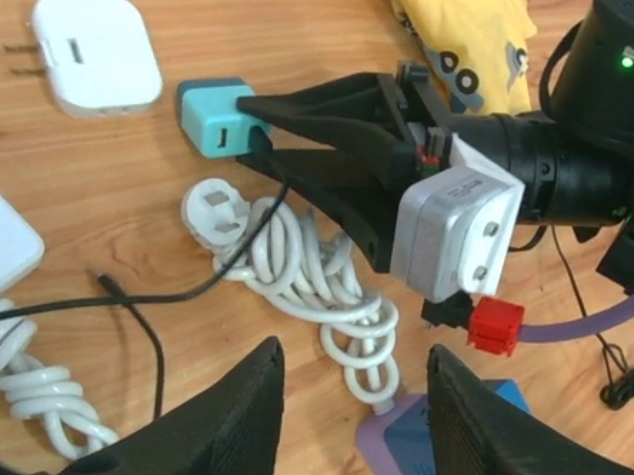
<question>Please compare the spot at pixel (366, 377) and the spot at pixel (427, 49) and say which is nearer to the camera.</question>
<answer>The spot at pixel (366, 377)</answer>
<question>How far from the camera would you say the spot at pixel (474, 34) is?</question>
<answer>Approximately 46.9 cm</answer>
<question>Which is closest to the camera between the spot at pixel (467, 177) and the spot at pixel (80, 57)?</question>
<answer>The spot at pixel (467, 177)</answer>
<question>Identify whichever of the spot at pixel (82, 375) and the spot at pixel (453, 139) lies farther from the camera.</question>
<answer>The spot at pixel (82, 375)</answer>
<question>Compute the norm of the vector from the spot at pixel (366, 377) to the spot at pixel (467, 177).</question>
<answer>Approximately 18.7 cm</answer>
